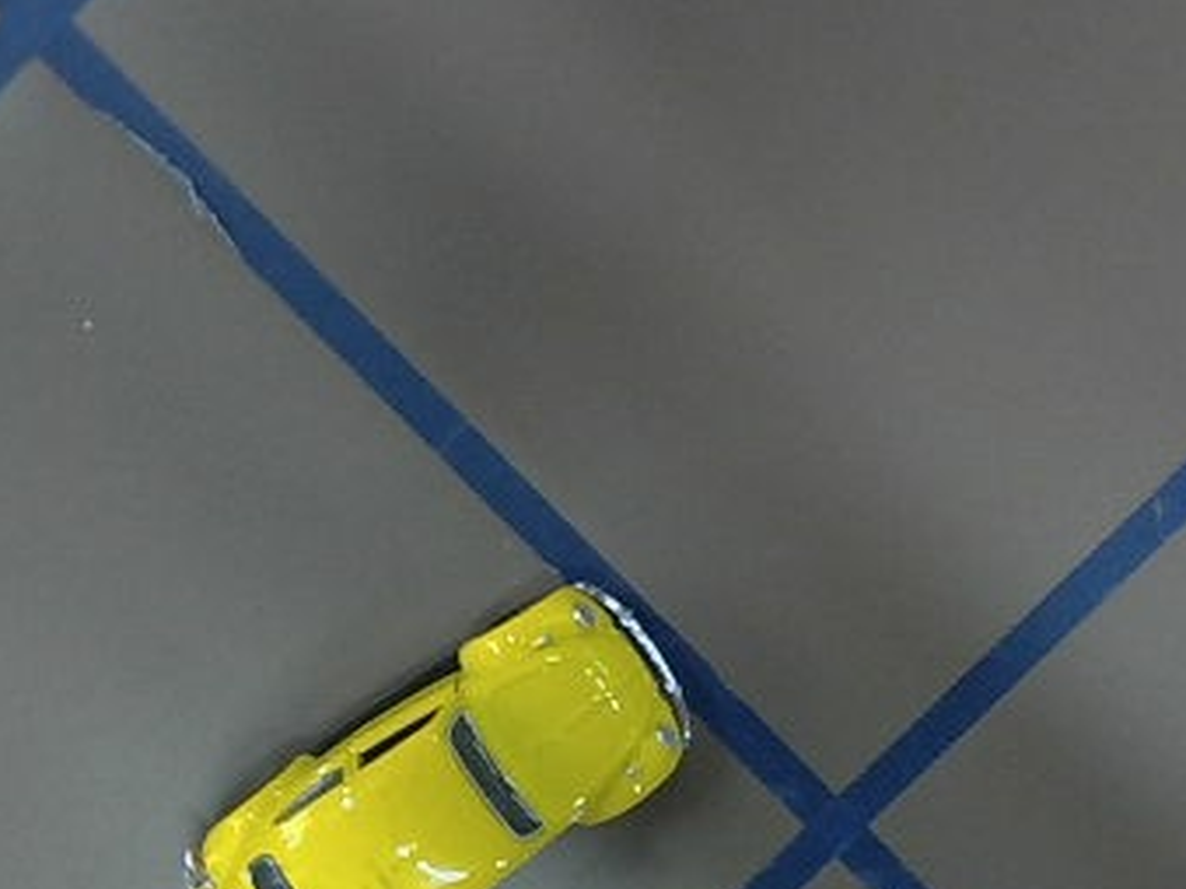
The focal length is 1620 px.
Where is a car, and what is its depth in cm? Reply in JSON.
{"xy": [551, 726], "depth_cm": 33.1}
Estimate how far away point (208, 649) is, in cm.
35.4
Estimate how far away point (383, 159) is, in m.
0.339
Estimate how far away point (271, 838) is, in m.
0.332
